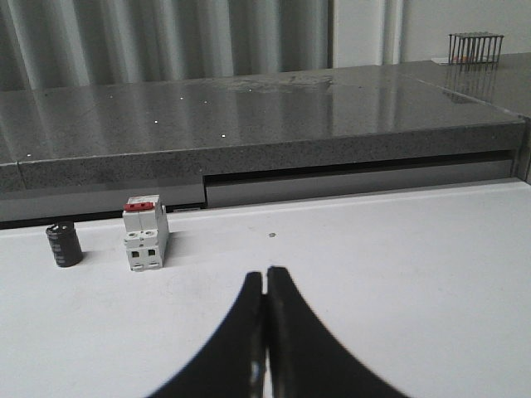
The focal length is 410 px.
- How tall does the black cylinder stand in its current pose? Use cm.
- 4.6 centimetres
